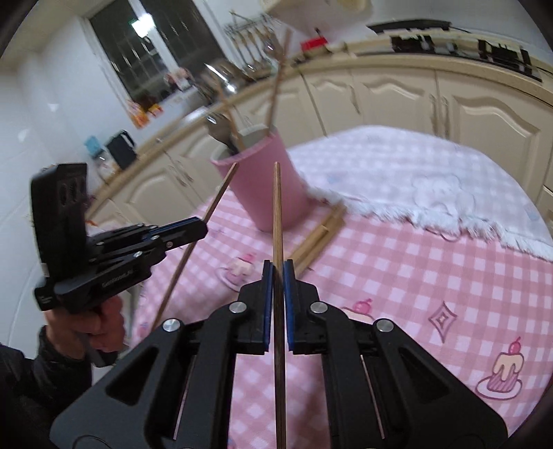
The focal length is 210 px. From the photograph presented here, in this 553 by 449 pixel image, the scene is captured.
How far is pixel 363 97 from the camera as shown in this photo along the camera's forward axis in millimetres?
762

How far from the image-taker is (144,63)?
1083 mm

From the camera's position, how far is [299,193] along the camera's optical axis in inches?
10.03

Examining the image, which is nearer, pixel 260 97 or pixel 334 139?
pixel 334 139

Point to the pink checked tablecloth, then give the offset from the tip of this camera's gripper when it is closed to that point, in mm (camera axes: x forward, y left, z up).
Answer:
(397,269), offset (34, -104, -14)

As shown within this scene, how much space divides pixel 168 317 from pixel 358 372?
0.863ft

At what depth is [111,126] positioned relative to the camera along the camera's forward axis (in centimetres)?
113.2

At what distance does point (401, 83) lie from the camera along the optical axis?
0.536 m

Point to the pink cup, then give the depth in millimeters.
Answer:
(256,187), 222 millimeters

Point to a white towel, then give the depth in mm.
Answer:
[415,183], 216 mm

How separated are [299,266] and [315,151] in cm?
23.0

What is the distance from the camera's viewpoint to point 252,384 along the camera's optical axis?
0.138 meters

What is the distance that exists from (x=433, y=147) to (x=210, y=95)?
1289 millimetres

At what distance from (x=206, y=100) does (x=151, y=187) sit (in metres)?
0.688

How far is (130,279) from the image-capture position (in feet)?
0.380

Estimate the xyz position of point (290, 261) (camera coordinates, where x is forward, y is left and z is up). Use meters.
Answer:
(0.117, -0.007, -0.027)

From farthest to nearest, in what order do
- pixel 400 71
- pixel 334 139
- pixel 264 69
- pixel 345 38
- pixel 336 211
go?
pixel 264 69, pixel 345 38, pixel 400 71, pixel 334 139, pixel 336 211

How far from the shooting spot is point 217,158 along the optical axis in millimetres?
237

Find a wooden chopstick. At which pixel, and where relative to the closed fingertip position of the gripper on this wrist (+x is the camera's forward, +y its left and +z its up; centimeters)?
[277,214], offset (1.2, 0.2, 3.5)

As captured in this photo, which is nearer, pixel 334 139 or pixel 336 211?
pixel 336 211

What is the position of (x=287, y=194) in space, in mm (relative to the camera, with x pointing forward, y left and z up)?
(241, -10, 20)
